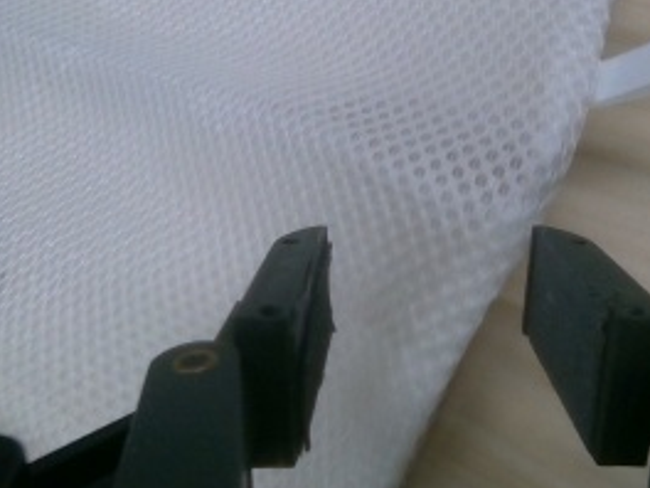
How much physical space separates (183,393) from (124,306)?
10.5 cm

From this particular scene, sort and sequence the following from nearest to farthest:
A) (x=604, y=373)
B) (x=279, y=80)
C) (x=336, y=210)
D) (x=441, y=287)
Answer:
(x=604, y=373) → (x=441, y=287) → (x=336, y=210) → (x=279, y=80)

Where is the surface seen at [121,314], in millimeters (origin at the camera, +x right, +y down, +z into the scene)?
(-58, 20, 161)

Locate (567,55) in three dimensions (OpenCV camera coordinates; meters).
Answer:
(0.065, -0.050, 0.135)

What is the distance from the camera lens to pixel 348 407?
0.125m

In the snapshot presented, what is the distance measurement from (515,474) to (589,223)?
67 mm

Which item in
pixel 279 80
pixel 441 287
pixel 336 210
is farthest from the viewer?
pixel 279 80

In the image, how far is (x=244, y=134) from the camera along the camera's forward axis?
17.1cm

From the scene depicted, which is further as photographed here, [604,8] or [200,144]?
[200,144]

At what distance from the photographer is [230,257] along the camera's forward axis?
160 millimetres

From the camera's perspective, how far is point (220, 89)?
181 mm

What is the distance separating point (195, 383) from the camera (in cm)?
6.7

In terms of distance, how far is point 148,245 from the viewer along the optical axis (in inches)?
6.77

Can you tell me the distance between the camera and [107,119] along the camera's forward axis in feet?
0.633

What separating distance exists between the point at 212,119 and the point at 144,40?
4.8cm

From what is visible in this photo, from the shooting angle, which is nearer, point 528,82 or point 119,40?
point 528,82

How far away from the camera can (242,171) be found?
0.555 ft

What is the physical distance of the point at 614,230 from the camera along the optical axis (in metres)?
0.134

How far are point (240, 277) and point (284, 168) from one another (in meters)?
0.035

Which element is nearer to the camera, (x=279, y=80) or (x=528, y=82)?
(x=528, y=82)

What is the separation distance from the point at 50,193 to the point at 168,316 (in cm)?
7.2

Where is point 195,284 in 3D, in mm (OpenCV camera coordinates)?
(-37, 12, 159)

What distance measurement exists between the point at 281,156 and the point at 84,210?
70 mm
